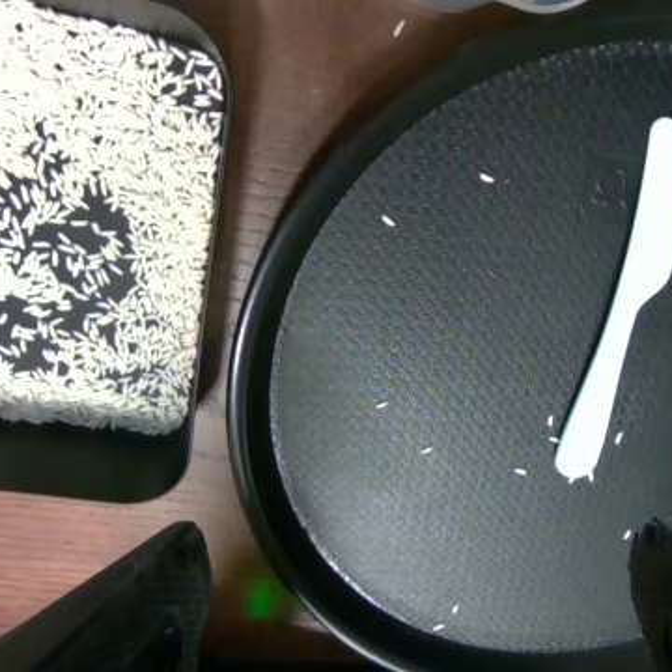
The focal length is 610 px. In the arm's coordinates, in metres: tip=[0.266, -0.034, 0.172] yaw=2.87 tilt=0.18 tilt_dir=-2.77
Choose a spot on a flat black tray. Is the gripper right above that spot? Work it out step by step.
Flat black tray: pixel (10, 208)
Spot straight below the gripper: (359, 275)
Gap right in the image ~ -0.135 m
Gap up in the image ~ 0.030 m
Image right, in the arm's axes = (cos(yaw), sin(yaw)) = (cos(2.87), sin(2.87)) = (-0.963, 0.268)
Image up, in the arm's axes = (-sin(yaw), cos(yaw)) = (-0.268, -0.963)
Move = gap right * image right + gap up * image up = -0.135 * (-0.963, 0.268) + 0.030 * (-0.268, -0.963) = (0.122, -0.065) m
New position = tip + move = (0.266, -0.034) + (0.122, -0.065) = (0.388, -0.099) m
Distance to move = sqrt(0.122**2 + (-0.065)**2) = 0.138 m
Lined up (within 0.02 m)? 0.138 >= 0.02, so no
